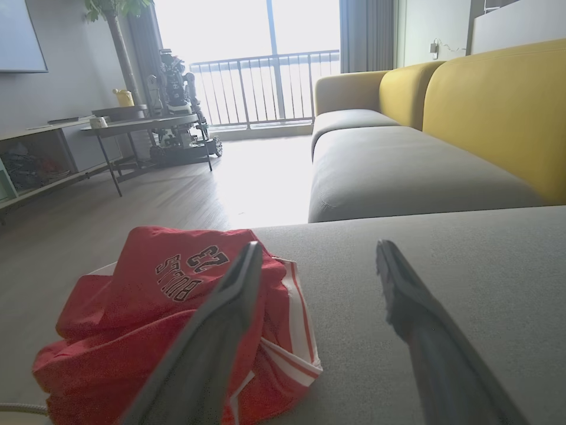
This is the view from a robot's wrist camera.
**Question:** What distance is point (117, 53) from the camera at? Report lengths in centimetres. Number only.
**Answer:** 259.1

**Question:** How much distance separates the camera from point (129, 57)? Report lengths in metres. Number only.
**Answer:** 2.821

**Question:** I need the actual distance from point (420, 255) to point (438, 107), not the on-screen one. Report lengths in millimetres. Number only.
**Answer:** 1104

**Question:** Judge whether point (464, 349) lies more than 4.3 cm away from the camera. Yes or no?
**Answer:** Yes.

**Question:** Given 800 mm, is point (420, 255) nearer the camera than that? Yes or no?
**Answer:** Yes.

